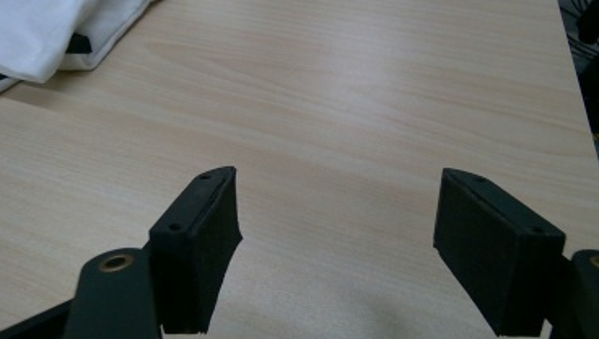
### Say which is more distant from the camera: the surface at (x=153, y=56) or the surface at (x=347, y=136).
surface at (x=153, y=56)

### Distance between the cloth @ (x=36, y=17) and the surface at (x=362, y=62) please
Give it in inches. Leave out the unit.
8.3

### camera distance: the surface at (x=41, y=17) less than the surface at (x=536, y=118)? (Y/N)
N

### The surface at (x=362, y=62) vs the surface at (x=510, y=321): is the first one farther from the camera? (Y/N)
Y

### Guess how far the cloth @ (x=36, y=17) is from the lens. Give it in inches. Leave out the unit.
8.9

